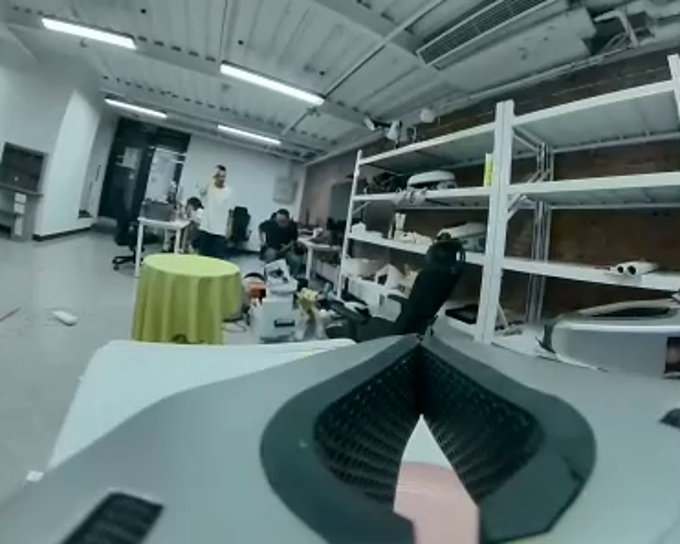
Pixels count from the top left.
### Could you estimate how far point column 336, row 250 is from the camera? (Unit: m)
4.41m

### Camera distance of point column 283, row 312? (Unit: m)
2.46m

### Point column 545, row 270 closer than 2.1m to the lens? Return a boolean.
true

